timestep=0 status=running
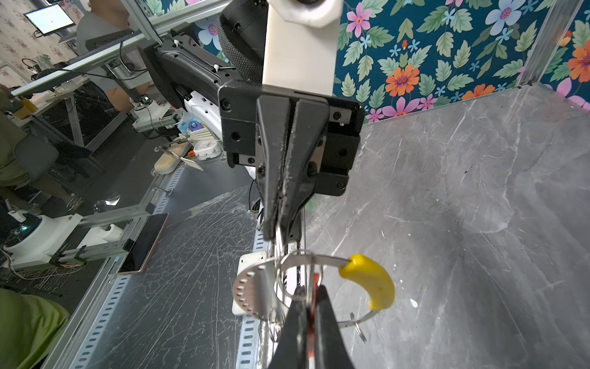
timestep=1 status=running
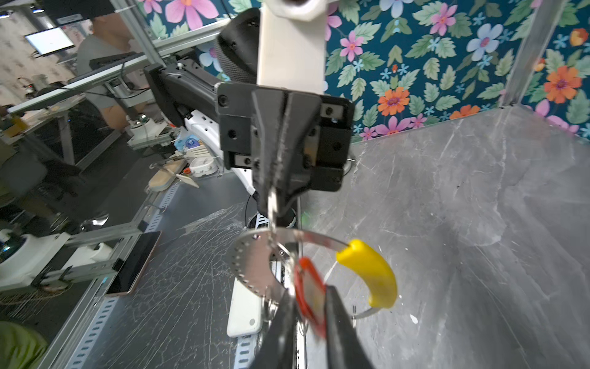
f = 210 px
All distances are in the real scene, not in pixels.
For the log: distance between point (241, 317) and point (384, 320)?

approx. 0.256 m

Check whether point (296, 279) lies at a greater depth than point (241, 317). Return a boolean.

false

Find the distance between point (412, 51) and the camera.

approx. 0.606 m

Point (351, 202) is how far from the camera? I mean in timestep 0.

approx. 0.510 m

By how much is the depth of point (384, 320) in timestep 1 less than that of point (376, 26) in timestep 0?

0.202 m

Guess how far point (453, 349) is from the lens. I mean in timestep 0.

approx. 0.307 m

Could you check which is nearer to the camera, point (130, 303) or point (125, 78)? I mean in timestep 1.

point (130, 303)

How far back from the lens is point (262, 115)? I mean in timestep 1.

approx. 0.113 m

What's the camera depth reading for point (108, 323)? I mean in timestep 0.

approx. 0.466 m

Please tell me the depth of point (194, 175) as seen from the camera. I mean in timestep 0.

approx. 0.730 m

